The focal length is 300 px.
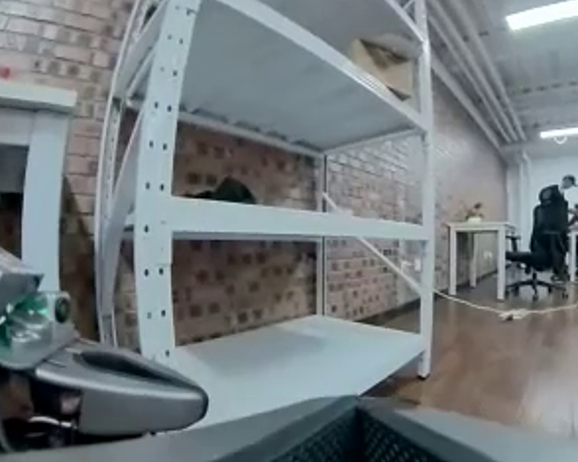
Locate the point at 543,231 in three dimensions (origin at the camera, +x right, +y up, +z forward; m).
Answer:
(2.560, 0.035, 2.327)

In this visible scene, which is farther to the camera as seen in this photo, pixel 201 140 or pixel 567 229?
pixel 567 229

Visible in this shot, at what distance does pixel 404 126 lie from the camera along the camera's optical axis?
102.9 centimetres

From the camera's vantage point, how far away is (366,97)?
0.84 metres

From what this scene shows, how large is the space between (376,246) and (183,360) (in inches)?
53.82

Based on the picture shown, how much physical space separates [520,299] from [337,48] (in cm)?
261.6

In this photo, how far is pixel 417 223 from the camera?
7.478 feet

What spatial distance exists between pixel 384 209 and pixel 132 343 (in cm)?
163.7

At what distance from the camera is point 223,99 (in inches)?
37.43

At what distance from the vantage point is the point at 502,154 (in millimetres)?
4645

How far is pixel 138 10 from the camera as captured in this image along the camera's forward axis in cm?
90.8

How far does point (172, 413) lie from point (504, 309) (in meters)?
2.56

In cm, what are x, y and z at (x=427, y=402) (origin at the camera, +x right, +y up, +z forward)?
(44.7, -58.2, 83.1)

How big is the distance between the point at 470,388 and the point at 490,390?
0.07 m

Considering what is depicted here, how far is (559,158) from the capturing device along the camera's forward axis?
3952mm

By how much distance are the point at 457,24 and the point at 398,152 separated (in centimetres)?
189.8

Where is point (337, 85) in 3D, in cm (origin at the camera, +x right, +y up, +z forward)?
(12.3, 41.2, 78.8)

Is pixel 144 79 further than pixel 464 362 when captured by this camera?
No

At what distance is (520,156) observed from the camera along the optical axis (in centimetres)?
436.0

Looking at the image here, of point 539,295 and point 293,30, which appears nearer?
point 293,30

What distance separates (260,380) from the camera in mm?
752

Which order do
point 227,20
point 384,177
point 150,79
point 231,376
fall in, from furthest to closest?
point 384,177 > point 231,376 > point 227,20 > point 150,79

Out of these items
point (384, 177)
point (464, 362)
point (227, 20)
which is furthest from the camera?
point (384, 177)
